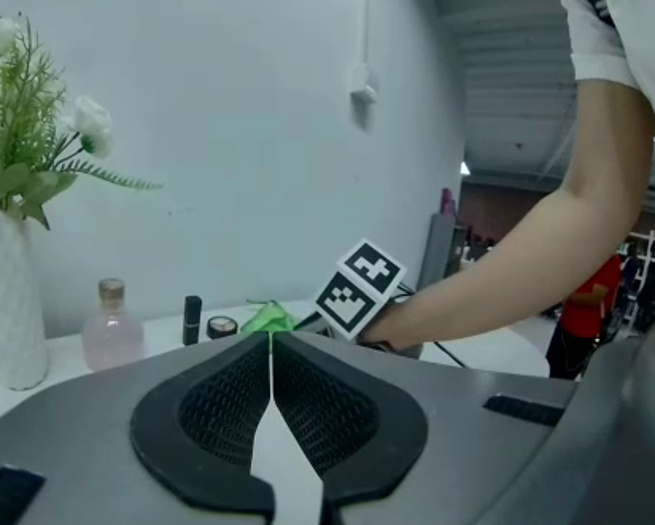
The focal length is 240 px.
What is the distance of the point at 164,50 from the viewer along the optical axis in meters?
0.207

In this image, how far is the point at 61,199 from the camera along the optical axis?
7.00 inches

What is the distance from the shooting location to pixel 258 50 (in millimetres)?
325

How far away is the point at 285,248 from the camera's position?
534mm

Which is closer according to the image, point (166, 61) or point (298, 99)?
point (166, 61)

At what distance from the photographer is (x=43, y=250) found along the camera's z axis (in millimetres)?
176

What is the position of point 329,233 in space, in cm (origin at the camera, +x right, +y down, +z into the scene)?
(0.8, -7.8, 65.4)

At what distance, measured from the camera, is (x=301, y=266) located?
59.6cm

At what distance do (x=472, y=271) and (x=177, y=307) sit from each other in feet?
1.379

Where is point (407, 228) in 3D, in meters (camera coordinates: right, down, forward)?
(0.383, -0.153, 1.153)

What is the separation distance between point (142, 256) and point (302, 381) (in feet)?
1.099

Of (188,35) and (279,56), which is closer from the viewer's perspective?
(188,35)

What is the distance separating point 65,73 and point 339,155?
1.939ft

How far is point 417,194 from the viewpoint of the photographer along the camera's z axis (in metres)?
1.160

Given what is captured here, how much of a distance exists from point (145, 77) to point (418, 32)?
51.93 inches

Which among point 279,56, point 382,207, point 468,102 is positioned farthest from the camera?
point 468,102

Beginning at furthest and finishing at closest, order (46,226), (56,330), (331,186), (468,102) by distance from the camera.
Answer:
(468,102) > (331,186) > (56,330) > (46,226)

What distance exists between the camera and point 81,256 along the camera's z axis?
0.221m

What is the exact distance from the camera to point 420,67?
3.061 feet

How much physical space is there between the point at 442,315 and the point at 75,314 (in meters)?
0.460

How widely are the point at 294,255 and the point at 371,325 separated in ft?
1.077

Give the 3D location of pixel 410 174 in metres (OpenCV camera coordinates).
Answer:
(0.383, -0.377, 1.036)

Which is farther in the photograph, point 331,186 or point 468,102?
point 468,102
